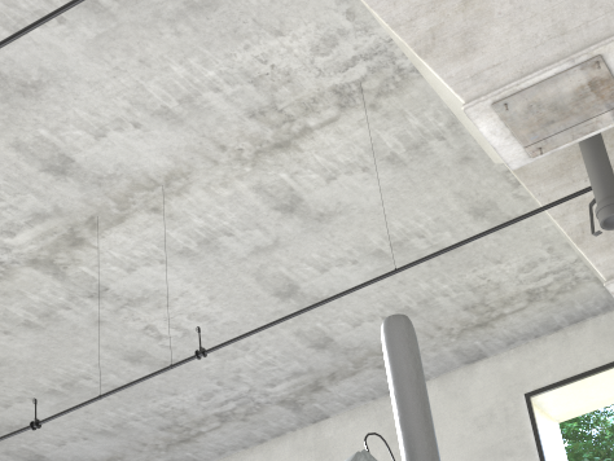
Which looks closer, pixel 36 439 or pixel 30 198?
pixel 30 198

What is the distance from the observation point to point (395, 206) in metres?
12.8

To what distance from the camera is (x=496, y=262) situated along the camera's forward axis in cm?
1403

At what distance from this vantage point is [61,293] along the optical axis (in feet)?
44.2

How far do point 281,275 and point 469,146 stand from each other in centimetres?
298

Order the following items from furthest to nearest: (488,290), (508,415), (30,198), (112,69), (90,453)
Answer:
1. (90,453)
2. (508,415)
3. (488,290)
4. (30,198)
5. (112,69)

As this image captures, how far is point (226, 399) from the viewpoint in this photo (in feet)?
53.4

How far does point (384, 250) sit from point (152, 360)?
3.63 metres

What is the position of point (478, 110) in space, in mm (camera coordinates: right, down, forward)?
(1061, -738, 7019)

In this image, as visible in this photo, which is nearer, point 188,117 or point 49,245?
point 188,117

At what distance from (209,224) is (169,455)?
616 centimetres

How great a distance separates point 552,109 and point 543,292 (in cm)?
804

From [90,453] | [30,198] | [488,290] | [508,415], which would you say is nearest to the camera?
[30,198]

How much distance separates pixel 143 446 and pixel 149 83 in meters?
8.02

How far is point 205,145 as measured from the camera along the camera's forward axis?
11544mm

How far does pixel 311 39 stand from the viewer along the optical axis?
1046 cm

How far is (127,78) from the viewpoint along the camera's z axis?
10.6 m

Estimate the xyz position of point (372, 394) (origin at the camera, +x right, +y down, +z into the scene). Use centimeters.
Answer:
(97, 243, 1672)

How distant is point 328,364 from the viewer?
1576 cm

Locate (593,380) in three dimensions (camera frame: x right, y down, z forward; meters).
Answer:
(7.37, 3.84, 28.57)

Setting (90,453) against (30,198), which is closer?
(30,198)

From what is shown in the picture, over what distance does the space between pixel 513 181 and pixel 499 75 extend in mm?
5786

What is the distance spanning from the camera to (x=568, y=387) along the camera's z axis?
28.8 m
